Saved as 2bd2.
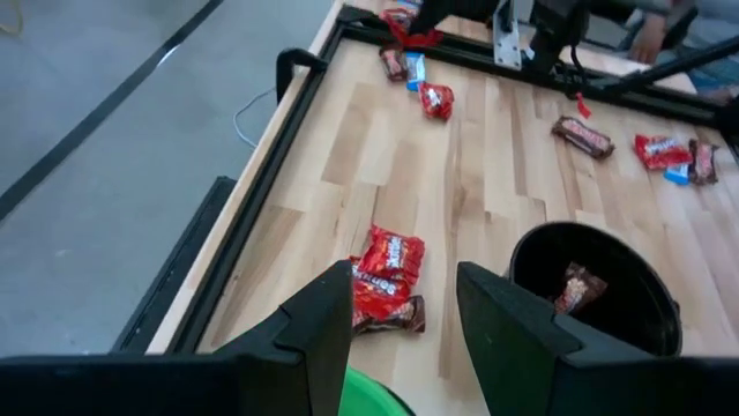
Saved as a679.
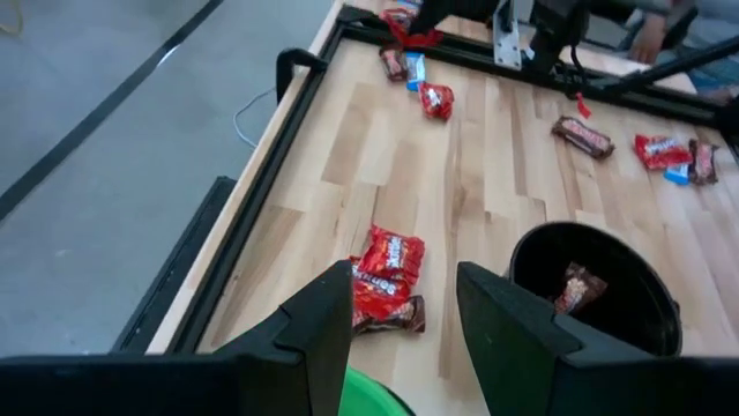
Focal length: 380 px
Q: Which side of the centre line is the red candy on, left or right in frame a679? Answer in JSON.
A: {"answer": "right"}
